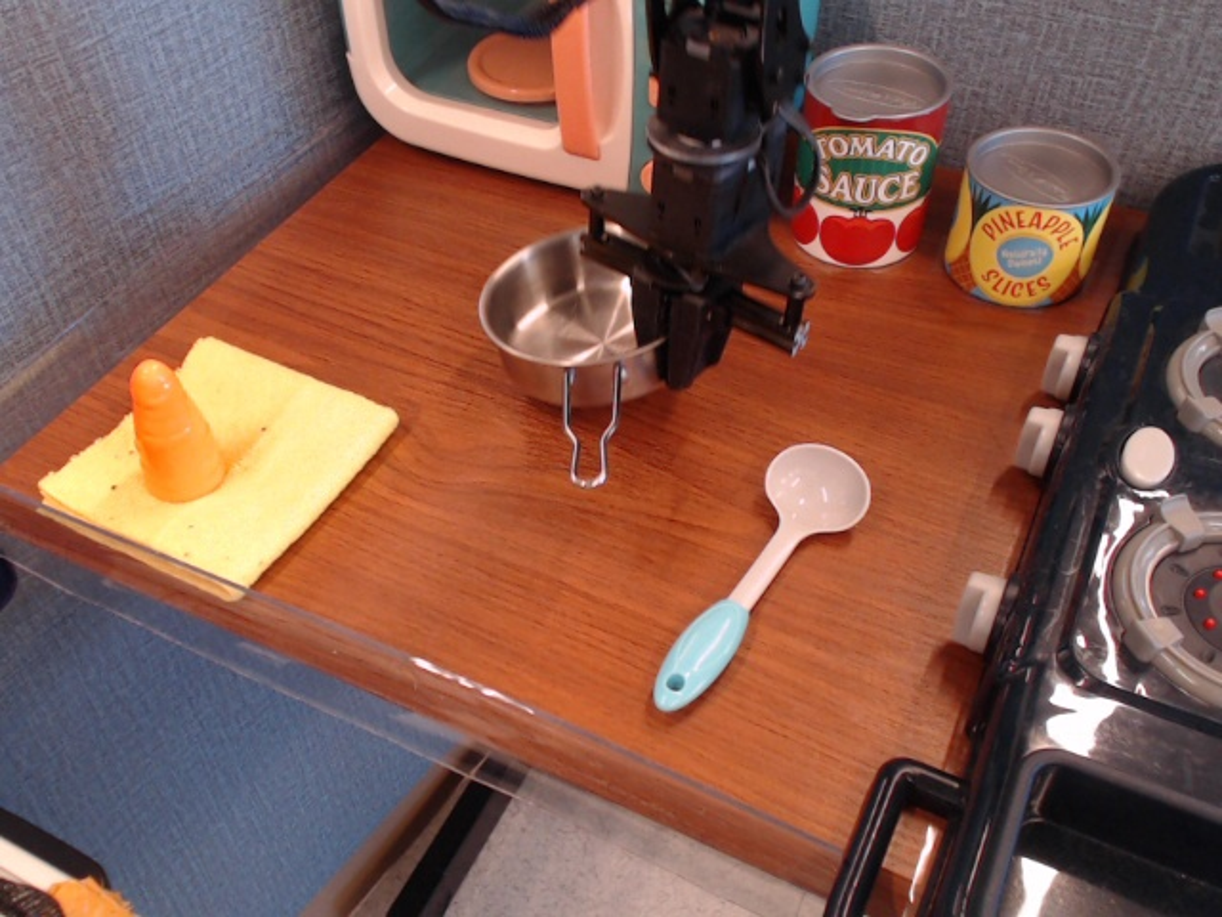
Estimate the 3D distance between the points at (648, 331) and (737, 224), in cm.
5.7
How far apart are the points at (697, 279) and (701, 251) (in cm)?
2.6
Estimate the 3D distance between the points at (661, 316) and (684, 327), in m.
0.018
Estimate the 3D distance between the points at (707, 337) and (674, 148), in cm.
7.8
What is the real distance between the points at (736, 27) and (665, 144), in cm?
4.3
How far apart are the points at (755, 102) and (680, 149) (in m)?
0.029
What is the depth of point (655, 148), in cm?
39.7
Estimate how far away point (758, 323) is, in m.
0.431
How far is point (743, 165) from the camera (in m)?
0.408
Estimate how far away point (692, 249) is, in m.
0.423
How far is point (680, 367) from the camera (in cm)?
45.8
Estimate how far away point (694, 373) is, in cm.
45.7
